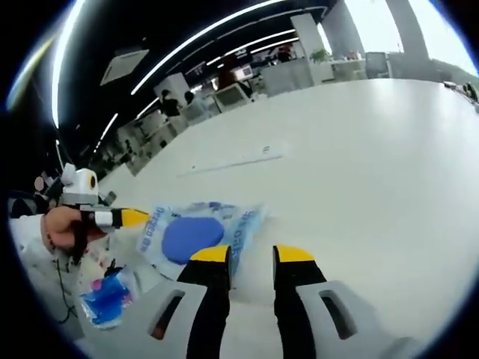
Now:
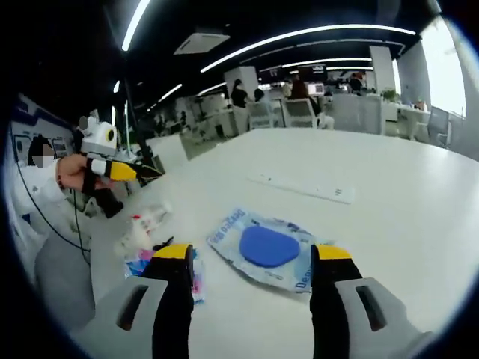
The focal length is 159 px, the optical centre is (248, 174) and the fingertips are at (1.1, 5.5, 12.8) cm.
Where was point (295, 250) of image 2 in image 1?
[217, 231]
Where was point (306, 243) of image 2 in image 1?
[229, 219]
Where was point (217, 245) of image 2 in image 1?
[146, 253]
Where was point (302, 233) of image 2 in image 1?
[225, 209]
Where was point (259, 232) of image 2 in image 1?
[180, 225]
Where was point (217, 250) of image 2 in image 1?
[145, 258]
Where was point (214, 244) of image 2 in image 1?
[143, 253]
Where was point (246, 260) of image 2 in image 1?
[169, 260]
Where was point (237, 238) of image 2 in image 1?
[160, 238]
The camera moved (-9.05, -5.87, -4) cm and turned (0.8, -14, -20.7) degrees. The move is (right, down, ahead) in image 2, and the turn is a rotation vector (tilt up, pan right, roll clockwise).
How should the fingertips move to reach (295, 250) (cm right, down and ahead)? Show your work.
Same point in image 1: (217, 231)
Lens distortion: too large to triangulate
Estimated depth: about 22.1 cm
Right of the camera: about 7.4 cm
Down from the camera: about 12.0 cm
From the fingertips = (right, down, depth) - fingertips = (7.4, 12.0, 22.1) - (1.1, 5.5, 12.8) = (6.3, 6.5, 9.3) cm
Would the fingertips close on that exact spot? no
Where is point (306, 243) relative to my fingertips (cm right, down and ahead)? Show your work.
Same point in image 1: (229, 219)
Lens distortion: too large to triangulate
Estimated depth: about 22.9 cm
Right of the camera: about 9.5 cm
Down from the camera: about 11.4 cm
From the fingertips = (right, down, depth) - fingertips = (9.5, 11.4, 22.9) - (1.1, 5.5, 12.8) = (8.4, 5.9, 10.1) cm
Would the fingertips close on that exact spot? no
